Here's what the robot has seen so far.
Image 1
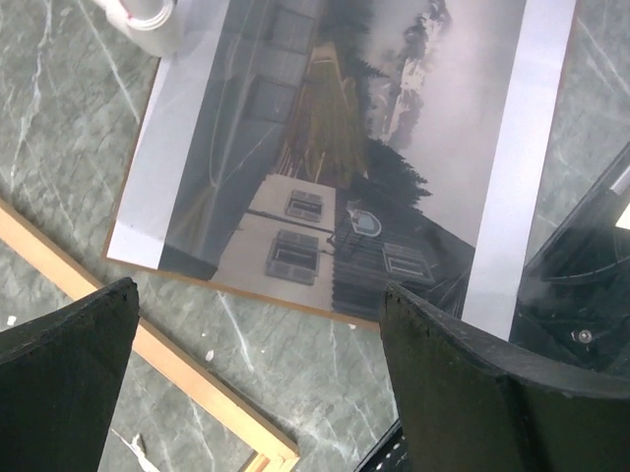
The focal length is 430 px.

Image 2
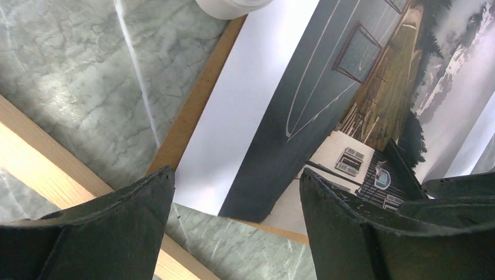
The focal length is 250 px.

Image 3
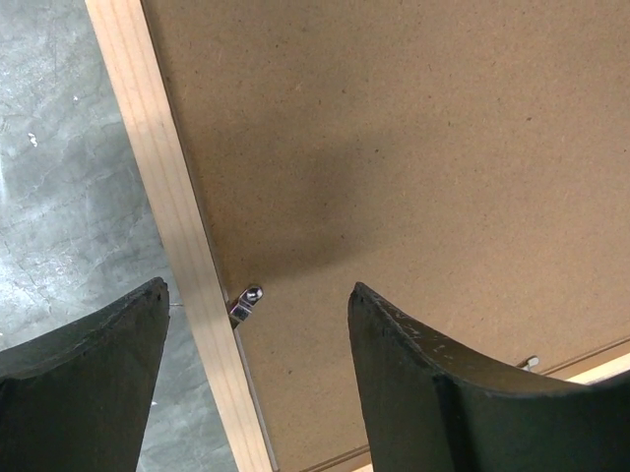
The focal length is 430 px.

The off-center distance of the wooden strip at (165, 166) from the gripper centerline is 31 mm to the left.
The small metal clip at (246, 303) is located 26 mm from the end effector's fingertips.
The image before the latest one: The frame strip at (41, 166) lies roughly 94 mm from the fingertips.
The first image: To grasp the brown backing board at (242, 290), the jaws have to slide left.
